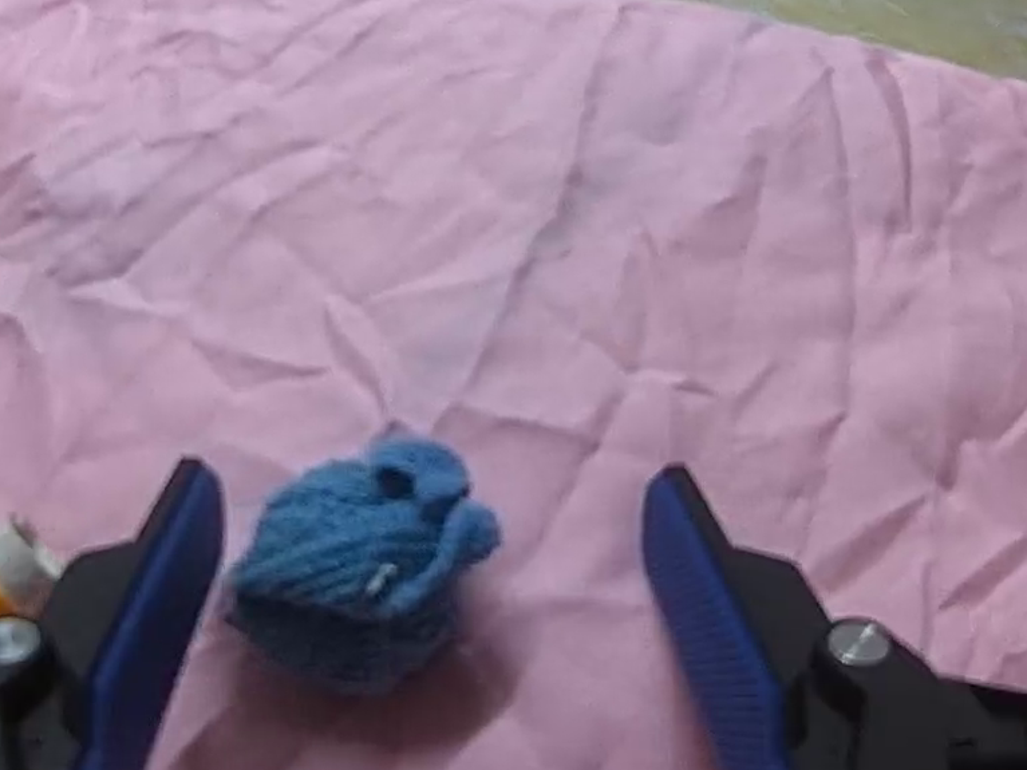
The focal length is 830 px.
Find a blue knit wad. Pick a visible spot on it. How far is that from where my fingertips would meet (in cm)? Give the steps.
Where the fingertips would meet: pixel (437, 512), depth ~ 12.9 cm
Blue knit wad: pixel (352, 561), depth ~ 10.0 cm
Forward = object depth - fingertip depth = 10.0 - 12.9 = -2.9 cm
Right of the fingertips ~ -1.1 cm
Down from the fingertips ~ -0.2 cm
Distance = sqrt(forward**2 + right**2 + down**2) = sqrt((-2.9)**2 + (-1.1)**2 + (-0.2)**2) = 3.1 cm
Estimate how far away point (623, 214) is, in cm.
15.7
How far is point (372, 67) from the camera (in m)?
0.196
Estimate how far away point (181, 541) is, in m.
0.099
